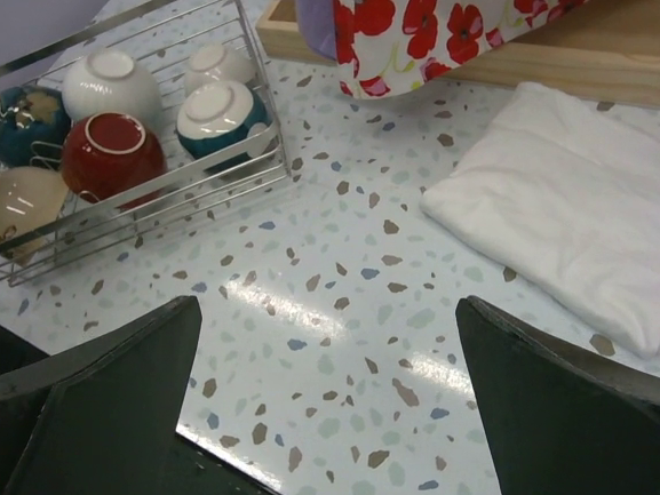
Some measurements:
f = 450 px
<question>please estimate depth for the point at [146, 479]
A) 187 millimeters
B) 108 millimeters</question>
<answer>B)</answer>
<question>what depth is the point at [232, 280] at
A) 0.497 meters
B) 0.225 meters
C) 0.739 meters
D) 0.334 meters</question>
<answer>A)</answer>
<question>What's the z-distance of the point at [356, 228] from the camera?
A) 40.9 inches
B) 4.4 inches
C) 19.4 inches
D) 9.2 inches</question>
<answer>C)</answer>
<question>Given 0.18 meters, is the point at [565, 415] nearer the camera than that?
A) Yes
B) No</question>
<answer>A)</answer>
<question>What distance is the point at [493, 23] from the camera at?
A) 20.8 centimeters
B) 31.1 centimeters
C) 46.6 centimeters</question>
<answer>C)</answer>
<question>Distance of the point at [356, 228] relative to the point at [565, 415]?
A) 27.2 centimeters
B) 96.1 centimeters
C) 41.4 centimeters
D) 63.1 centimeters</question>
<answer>C)</answer>
